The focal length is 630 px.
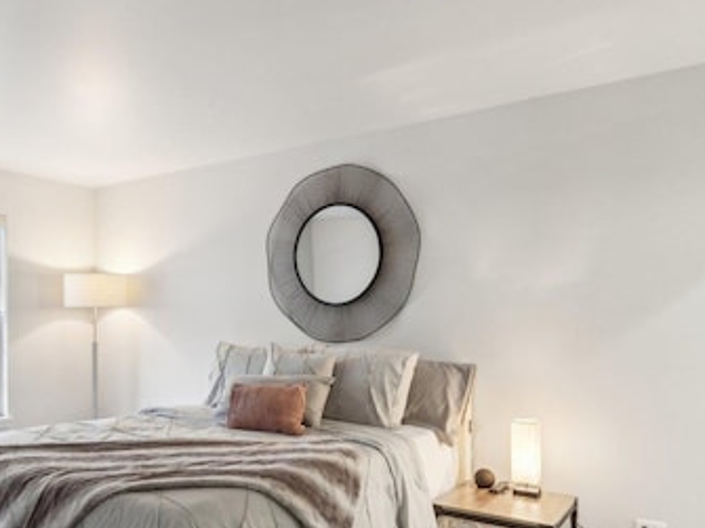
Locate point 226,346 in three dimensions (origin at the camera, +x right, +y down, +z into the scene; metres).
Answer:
(-0.81, 0.52, 3.92)

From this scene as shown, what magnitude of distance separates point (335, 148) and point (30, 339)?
2751 mm

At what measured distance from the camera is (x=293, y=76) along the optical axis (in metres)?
3.07

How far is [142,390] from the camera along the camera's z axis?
4829mm

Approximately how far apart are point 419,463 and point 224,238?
2.33 meters

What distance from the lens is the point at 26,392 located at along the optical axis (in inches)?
179

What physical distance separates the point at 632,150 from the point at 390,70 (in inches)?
47.2

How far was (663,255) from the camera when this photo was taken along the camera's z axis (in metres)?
3.10

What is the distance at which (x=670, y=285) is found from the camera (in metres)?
3.08

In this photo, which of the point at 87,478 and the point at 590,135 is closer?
the point at 87,478

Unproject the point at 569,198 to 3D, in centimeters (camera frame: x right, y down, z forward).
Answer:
(105, -31, 334)

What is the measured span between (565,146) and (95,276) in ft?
10.9

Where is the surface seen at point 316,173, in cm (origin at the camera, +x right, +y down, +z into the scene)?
(-25, -57, 411)

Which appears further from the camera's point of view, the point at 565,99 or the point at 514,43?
the point at 565,99

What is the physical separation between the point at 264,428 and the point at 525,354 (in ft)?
4.60

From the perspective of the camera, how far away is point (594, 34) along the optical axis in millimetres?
2793

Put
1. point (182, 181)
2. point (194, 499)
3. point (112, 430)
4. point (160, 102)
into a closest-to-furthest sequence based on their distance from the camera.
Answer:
point (194, 499), point (112, 430), point (160, 102), point (182, 181)

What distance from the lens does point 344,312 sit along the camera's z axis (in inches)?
153

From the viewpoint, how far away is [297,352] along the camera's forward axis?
3531mm

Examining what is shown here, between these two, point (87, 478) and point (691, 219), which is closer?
point (87, 478)

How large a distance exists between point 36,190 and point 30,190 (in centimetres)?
6

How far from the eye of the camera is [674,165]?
3.12 metres

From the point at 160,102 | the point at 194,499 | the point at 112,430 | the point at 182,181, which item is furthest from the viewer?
the point at 182,181
